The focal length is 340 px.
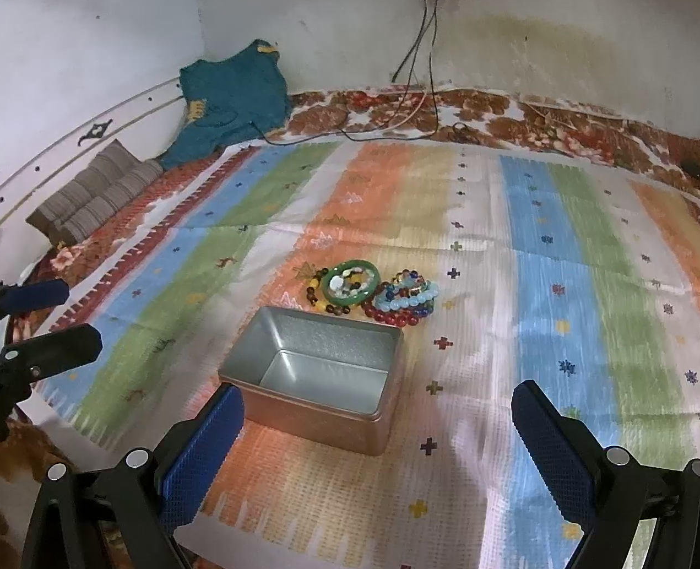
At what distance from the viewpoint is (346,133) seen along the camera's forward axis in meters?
0.846

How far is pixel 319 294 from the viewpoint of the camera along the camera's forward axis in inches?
16.69

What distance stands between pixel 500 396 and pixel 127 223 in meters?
0.800

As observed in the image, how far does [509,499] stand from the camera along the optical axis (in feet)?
0.688

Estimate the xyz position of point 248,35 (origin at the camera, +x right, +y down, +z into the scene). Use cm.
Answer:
(-42.2, -96.4, 101.4)

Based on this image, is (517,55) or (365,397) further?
(517,55)

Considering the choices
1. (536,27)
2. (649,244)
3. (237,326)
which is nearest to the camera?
(237,326)

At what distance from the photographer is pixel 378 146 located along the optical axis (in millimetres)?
752

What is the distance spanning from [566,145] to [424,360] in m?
0.776

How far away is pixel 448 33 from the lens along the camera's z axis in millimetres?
818

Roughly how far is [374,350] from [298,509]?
16.0 centimetres

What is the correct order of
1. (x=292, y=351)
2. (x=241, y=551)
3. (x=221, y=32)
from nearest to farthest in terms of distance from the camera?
(x=241, y=551), (x=292, y=351), (x=221, y=32)

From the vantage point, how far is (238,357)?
291 mm

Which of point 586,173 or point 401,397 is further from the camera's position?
point 586,173

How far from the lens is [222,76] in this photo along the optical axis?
3.335ft

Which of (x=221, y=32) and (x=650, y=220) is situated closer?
(x=650, y=220)

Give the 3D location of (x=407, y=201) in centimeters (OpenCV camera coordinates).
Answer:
(9.6, -14.1, 55.8)

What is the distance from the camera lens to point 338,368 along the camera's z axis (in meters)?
0.333

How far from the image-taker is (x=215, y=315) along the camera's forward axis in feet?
1.321

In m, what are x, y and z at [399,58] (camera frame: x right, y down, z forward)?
(0.142, -0.748, 0.933)

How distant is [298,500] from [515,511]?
0.574 feet

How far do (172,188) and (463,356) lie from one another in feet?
2.569

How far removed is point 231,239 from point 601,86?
113.7 centimetres
